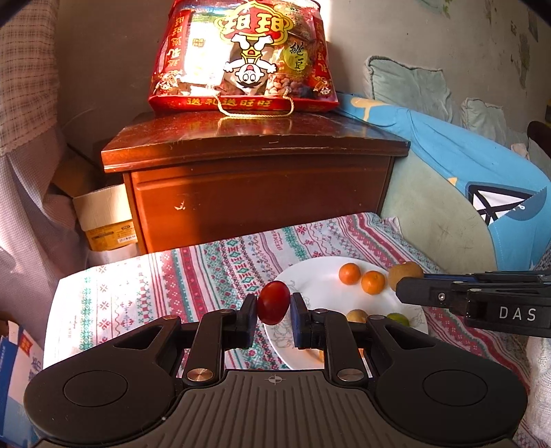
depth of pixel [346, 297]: 316 mm.
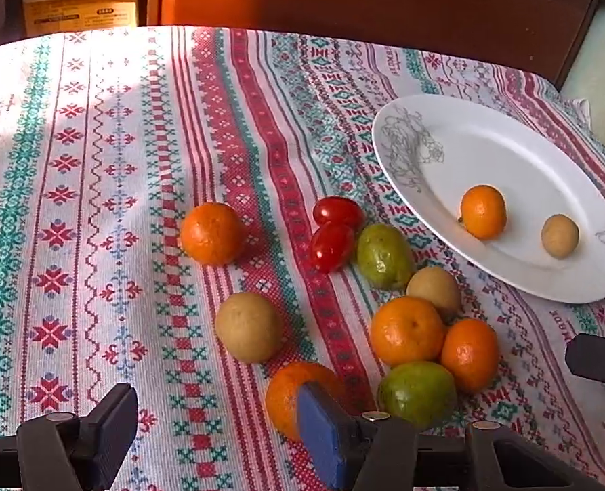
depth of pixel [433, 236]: 288 mm.
